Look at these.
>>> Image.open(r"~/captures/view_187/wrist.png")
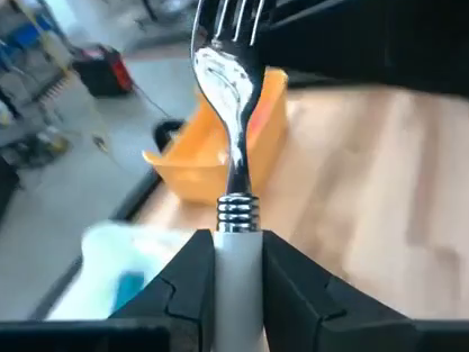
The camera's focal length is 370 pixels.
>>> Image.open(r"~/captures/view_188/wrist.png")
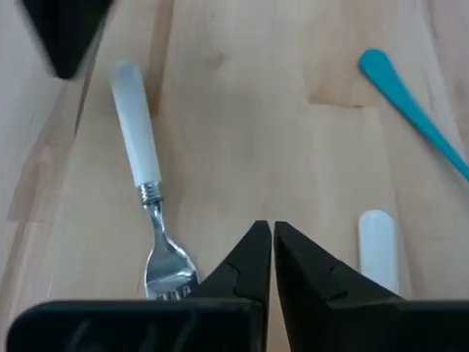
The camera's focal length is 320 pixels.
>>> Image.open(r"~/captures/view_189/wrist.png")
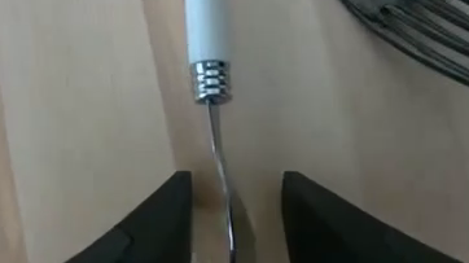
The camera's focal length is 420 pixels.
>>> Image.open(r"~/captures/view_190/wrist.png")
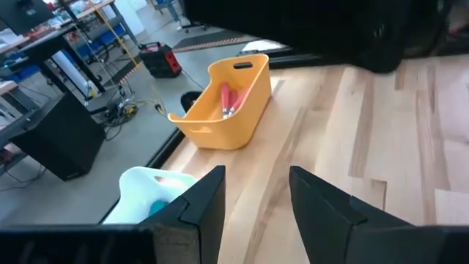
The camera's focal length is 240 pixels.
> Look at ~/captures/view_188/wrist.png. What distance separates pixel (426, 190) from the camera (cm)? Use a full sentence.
The distance between the camera and pixel (426, 190) comes out to 16.7 centimeters.
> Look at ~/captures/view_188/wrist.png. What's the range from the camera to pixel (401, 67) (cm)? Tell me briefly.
Pixel (401, 67) is at a depth of 20.2 centimeters.
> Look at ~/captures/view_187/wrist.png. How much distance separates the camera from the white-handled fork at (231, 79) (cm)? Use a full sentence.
The z-distance from the camera to the white-handled fork at (231, 79) is 10.2 centimeters.
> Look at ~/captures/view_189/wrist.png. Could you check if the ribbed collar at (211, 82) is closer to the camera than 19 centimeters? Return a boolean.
true
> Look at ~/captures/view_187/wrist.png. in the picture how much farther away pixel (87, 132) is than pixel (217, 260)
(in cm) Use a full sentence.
Pixel (87, 132) sits deeper in the scene than pixel (217, 260), by 267.4 centimeters.
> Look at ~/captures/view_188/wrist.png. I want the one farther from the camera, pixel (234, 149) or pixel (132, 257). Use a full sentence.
Between pixel (234, 149) and pixel (132, 257), the greater distance from the camera belongs to pixel (234, 149).
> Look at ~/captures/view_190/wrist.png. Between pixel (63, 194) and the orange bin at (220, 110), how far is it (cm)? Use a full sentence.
From the orange bin at (220, 110) to pixel (63, 194) it is 215.9 centimeters.
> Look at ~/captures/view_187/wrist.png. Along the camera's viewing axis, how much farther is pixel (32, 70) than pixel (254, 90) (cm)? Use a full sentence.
The front-to-back separation from pixel (254, 90) back to pixel (32, 70) is 352.0 centimeters.
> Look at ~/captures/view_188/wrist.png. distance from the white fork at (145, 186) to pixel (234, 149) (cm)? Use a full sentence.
The Euclidean distance from the white fork at (145, 186) to pixel (234, 149) measures 5.1 centimeters.
